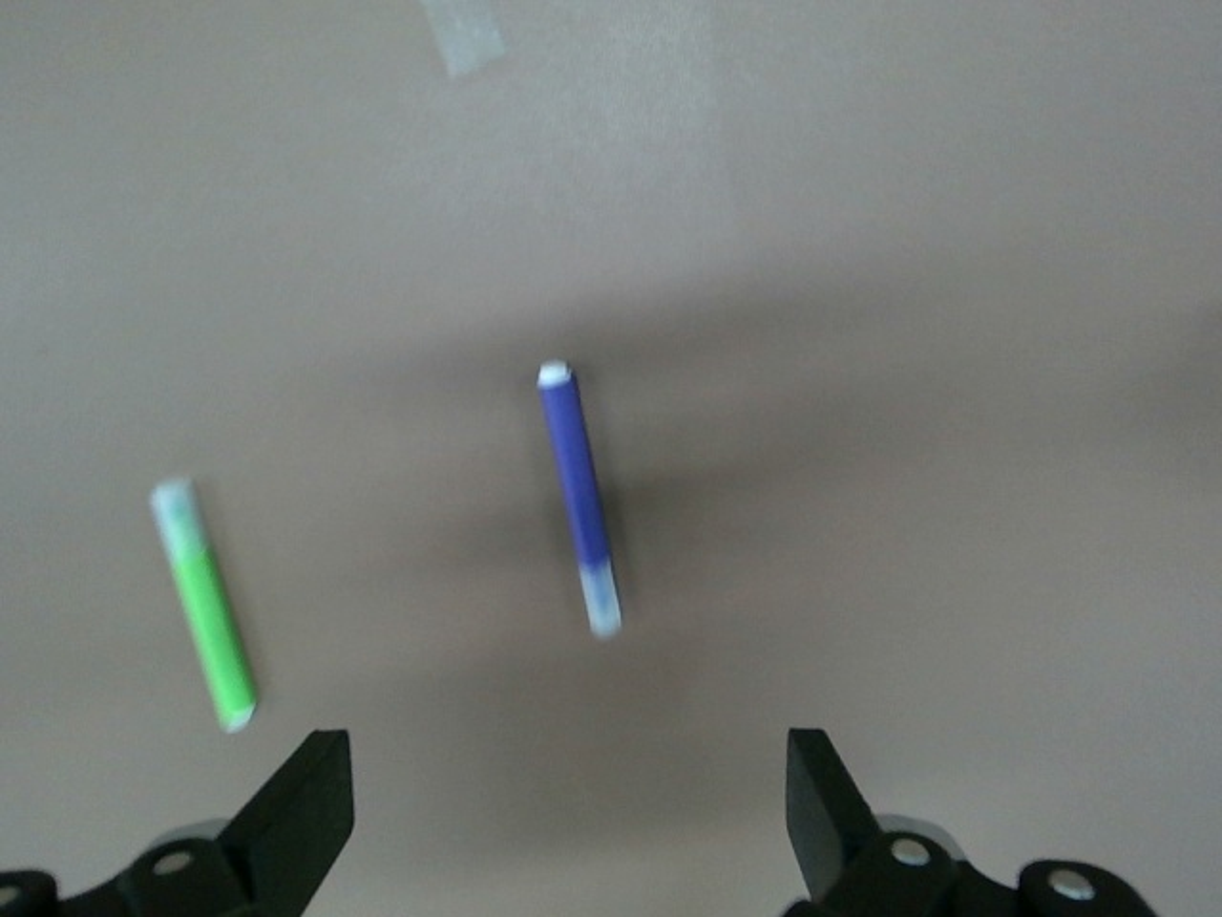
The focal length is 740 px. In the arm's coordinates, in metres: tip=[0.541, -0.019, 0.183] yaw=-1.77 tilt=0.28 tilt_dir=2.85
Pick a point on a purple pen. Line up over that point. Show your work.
Purple pen: at (579, 503)
Spot straight below the gripper: (604, 452)
Offset right in the picture ≈ -0.011 m
Offset up in the picture ≈ -0.022 m
Picture right, in the arm's axes = (cos(yaw), sin(yaw)) = (cos(-1.77), sin(-1.77)) = (-0.198, -0.980)
Picture up, in the arm's axes = (-sin(yaw), cos(yaw)) = (0.980, -0.198)
Move = offset right × picture right + offset up × picture up = -0.011 × (-0.198, -0.980) + (-0.022) × (0.980, -0.198) = (-0.019, 0.015) m
Target = tip + move = (0.541, -0.019) + (-0.019, 0.015) = (0.522, -0.004) m
Distance to move = √((-0.019)² + 0.015²) = 0.024 m
Lined up before moving (within 0.02 m)? 0.024 ≥ 0.02, so no
